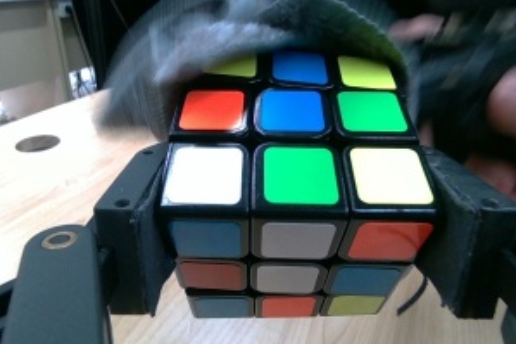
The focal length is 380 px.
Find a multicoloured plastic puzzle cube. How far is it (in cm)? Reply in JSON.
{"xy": [297, 203], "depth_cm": 7.9}
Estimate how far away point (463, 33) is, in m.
0.170
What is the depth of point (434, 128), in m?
0.159
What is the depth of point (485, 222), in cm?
6.8
